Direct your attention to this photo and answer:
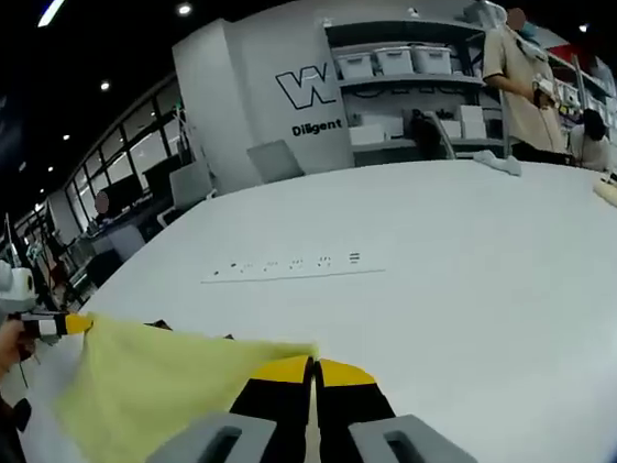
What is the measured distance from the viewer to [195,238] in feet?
1.863

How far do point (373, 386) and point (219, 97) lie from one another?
2603 millimetres

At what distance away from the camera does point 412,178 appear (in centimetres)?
58.7

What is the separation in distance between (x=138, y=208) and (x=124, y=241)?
46.1 centimetres

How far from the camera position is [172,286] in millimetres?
369

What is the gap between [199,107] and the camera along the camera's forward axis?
205.0cm

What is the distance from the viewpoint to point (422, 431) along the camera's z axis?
1.63 inches

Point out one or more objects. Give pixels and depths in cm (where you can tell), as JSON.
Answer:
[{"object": "garment", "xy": [163, 389]}, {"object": "thin flat strip", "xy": [295, 267], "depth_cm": 33.3}]

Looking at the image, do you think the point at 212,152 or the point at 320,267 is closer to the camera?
the point at 320,267

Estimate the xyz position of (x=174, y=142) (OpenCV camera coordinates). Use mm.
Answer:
(-2020, -1402, 2919)

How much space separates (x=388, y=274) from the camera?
270 mm

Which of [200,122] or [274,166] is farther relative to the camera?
[200,122]

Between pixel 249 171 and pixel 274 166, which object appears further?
pixel 249 171

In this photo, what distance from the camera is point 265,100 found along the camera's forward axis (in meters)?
2.212

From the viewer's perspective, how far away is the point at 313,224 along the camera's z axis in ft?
1.490

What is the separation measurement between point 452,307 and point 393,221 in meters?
0.217

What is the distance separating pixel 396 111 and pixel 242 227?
2.235 m

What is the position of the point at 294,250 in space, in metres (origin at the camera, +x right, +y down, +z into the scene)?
(-0.023, 0.031, 0.381)
